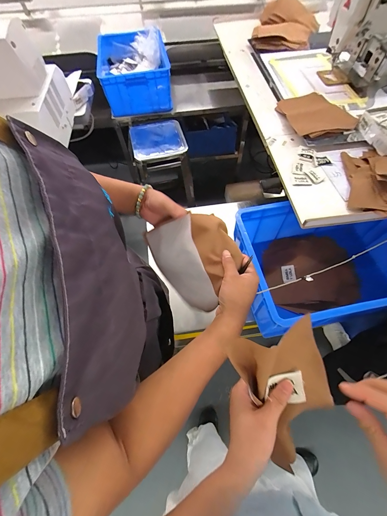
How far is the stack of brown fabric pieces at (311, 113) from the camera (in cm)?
84.0
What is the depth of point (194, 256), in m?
0.368
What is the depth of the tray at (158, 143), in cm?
122.0
